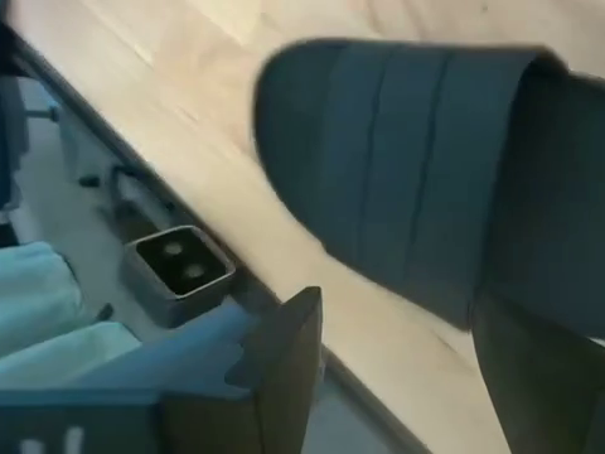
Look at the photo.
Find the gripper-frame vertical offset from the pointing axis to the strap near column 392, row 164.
It's 1.1 inches up.
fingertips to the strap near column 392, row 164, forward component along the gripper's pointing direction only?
1.6 inches more.
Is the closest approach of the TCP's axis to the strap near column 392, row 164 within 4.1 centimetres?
yep
